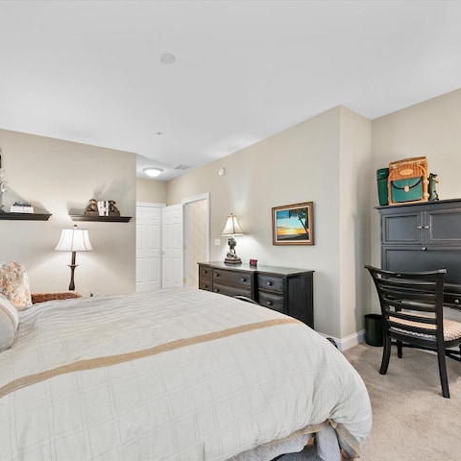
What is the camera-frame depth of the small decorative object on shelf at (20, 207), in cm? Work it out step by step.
Edge pixels: (10, 207), (34, 209)
True size parallel to the image plane: about 30.4 cm
Size in pixels = sqrt((34 - 10)^2 + (209 - 207)^2) = 24 px
Focal length: about 270 px
Depth = focal length * true size / size in pixels = 270 * 30.4 / 24 = 342.0 cm
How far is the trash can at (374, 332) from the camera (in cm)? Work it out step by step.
Edge pixels: (372, 313), (373, 346)
True size parallel to the image plane: about 37.1 cm
Size in pixels = sqrt((373 - 372)^2 + (346 - 313)^2) = 33 px
Depth = focal length * true size / size in pixels = 270 * 37.1 / 33 = 303.5 cm
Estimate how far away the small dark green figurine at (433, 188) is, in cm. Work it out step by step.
Edge pixels: (432, 173), (433, 200)
True size parallel to the image plane: about 27.0 cm
Size in pixels = sqrt((433 - 432)^2 + (200 - 173)^2) = 27 px
Depth = focal length * true size / size in pixels = 270 * 27.0 / 27 = 270.0 cm
